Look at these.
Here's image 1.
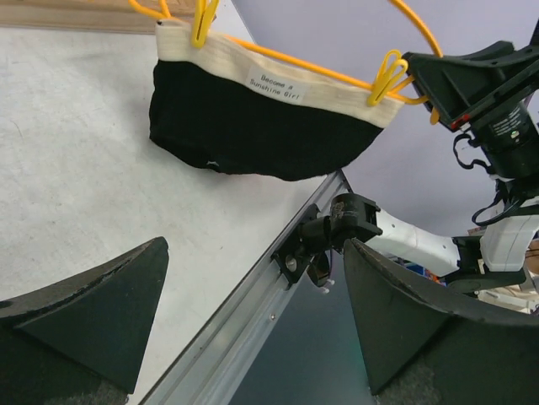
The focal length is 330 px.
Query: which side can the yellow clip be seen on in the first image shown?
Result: Right.
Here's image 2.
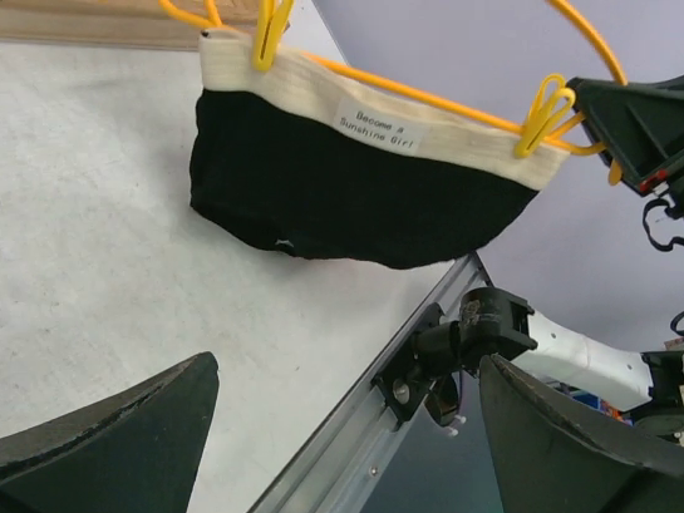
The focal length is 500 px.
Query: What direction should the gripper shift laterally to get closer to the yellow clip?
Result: Right.
